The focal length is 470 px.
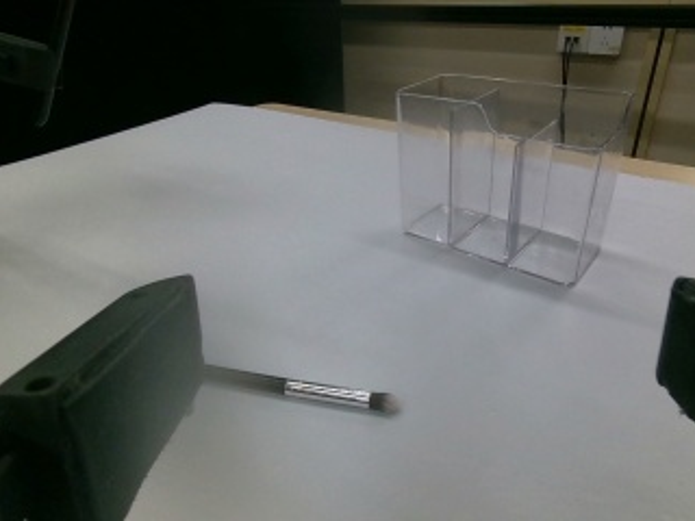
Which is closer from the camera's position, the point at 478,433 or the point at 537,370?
the point at 478,433

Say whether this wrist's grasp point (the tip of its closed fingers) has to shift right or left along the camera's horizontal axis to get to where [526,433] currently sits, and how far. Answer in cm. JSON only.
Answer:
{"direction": "right", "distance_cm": 5.7}

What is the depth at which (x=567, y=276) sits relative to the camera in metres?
0.27

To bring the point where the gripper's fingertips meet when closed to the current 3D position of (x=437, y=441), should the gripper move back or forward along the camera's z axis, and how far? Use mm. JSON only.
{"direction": "forward", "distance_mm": 82}

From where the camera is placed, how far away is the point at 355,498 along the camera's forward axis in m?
0.18

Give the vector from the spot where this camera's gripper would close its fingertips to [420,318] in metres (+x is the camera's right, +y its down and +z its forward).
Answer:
(0.023, 0.026, 0.150)

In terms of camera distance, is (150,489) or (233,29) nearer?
(150,489)

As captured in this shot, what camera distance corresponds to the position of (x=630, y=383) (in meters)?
0.21

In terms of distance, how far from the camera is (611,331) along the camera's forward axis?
0.24m

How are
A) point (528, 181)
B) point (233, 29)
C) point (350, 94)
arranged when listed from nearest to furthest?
point (528, 181), point (233, 29), point (350, 94)

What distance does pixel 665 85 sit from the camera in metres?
1.22

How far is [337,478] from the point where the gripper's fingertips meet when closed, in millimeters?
110

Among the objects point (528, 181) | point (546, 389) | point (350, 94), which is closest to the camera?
point (546, 389)

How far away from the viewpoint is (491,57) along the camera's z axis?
1.45m

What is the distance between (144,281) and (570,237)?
0.27 meters

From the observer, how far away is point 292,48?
4.106ft

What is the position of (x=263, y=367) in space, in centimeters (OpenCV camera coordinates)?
(-4.1, 5.4, 24.2)

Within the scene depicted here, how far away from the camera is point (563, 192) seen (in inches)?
9.61

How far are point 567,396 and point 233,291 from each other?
200 millimetres

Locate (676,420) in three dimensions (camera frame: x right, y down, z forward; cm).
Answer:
(13.9, 6.8, 18.7)

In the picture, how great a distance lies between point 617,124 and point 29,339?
346 millimetres

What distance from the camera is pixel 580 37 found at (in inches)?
50.05

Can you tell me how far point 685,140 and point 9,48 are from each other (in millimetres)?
1518

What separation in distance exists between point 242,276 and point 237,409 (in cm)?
11.2

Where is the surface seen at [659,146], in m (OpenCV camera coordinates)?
(0.911, -0.334, 1.299)

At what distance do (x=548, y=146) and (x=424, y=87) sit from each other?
4.21 inches
